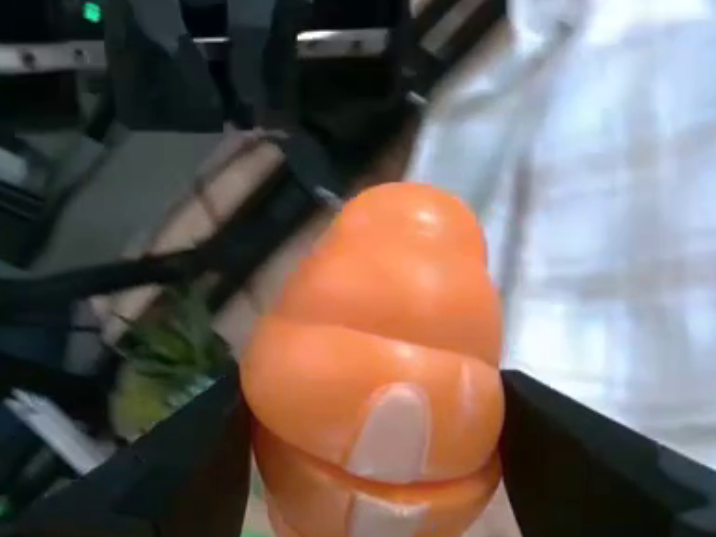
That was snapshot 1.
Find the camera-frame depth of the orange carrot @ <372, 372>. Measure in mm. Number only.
82
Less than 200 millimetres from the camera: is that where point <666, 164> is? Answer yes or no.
No
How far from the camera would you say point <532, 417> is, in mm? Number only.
88
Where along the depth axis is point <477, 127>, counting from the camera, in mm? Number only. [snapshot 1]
466
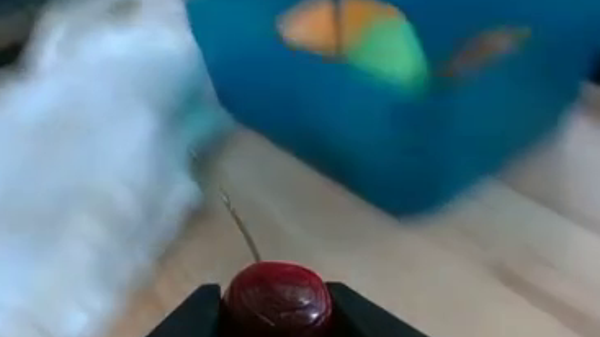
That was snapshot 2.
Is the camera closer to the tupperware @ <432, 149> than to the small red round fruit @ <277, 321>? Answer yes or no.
No
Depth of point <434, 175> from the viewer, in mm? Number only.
214
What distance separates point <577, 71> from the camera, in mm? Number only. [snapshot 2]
239
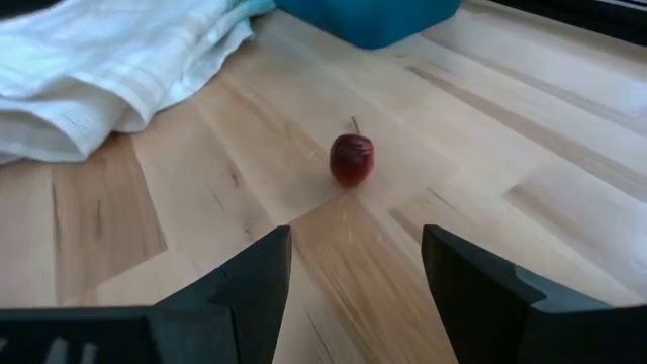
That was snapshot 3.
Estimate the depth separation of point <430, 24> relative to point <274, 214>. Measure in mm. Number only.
119
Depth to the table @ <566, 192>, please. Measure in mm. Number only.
145
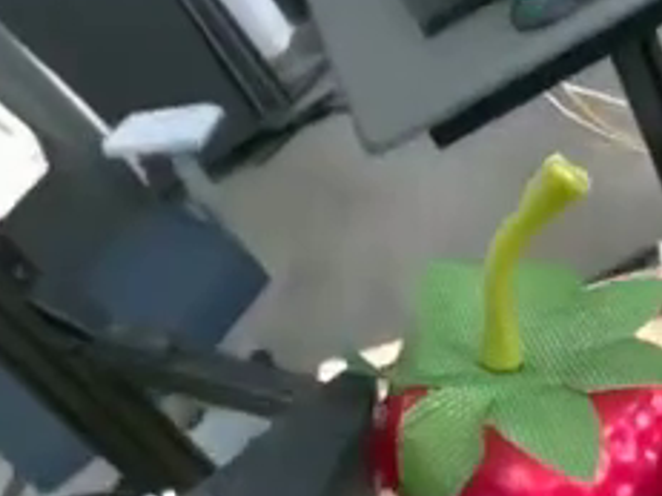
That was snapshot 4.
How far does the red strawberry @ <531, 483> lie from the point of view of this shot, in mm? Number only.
88
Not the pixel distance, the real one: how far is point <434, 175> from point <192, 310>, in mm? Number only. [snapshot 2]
145
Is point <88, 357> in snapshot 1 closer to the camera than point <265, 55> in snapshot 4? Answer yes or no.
Yes
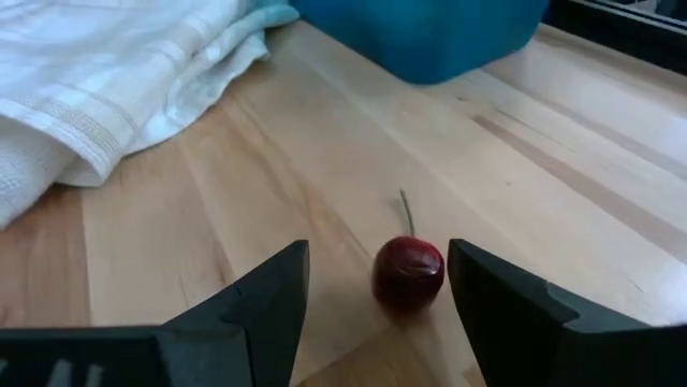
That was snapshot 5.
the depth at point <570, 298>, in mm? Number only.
67
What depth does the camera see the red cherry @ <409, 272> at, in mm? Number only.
98
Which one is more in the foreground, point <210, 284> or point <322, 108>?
point <210, 284>
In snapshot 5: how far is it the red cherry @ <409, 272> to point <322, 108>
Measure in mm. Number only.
120
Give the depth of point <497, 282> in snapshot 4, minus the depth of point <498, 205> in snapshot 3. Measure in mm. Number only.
-49
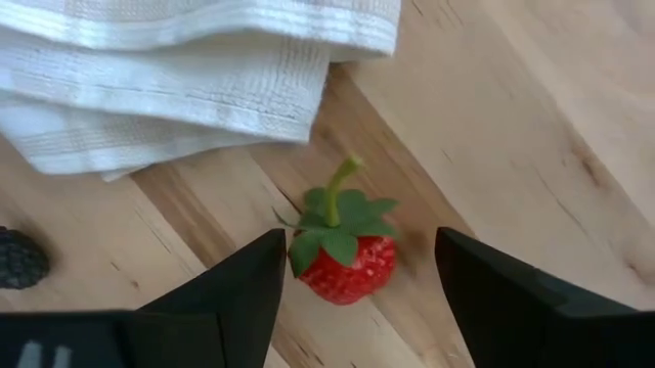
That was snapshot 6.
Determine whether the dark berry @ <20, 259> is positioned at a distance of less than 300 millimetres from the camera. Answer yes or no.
Yes
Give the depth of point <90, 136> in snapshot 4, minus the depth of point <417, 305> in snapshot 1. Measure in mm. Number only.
1707
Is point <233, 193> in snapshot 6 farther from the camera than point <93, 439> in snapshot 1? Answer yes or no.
No
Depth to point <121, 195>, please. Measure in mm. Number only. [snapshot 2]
221
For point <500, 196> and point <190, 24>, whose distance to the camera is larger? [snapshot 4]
point <190, 24>
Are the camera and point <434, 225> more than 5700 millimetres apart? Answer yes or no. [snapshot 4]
No
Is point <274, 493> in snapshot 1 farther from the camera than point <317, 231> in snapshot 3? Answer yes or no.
No
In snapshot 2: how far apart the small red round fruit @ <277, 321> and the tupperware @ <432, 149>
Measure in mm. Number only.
132
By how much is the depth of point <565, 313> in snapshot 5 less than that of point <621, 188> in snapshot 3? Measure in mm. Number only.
83
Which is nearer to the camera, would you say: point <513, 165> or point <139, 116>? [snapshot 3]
point <513, 165>
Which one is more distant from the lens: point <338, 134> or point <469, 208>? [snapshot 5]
point <338, 134>
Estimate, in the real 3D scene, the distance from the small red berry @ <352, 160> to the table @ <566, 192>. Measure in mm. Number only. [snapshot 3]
97
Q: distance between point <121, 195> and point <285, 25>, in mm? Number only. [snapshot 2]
173
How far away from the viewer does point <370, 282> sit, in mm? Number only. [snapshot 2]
204
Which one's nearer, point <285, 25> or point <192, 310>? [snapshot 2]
point <192, 310>
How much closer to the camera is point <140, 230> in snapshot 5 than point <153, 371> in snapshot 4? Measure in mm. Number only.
347
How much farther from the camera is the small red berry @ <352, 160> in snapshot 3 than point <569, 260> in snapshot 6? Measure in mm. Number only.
37
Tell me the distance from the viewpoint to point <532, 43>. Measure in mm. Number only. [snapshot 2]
204
